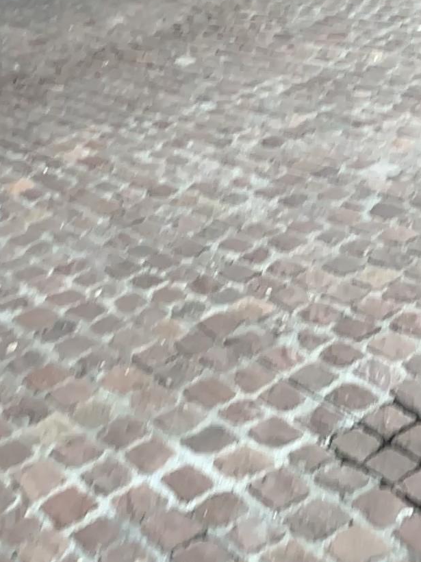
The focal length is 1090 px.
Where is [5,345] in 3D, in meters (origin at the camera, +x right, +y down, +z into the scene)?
(-0.53, 0.17, 2.81)

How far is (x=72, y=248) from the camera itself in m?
3.30

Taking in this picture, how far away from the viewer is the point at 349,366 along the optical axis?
2558mm

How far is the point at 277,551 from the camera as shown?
2.04 meters

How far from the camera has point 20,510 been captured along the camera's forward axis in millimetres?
2211

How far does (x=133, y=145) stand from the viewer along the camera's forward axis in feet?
13.2

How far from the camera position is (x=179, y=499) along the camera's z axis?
86.2 inches

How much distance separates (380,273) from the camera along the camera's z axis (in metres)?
2.92

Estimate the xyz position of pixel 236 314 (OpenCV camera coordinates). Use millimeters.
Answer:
(66, 87, 2819)

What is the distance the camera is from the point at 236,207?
3406 mm

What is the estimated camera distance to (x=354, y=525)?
6.83 feet

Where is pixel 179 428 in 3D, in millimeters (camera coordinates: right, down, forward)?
(-67, 320, 2404)
